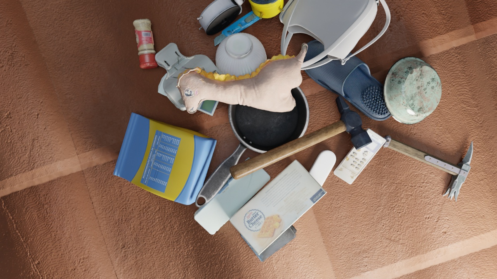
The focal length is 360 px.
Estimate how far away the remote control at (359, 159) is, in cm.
84.3
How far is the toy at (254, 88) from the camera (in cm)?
74.9
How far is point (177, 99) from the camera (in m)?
0.82
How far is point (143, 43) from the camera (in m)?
0.80
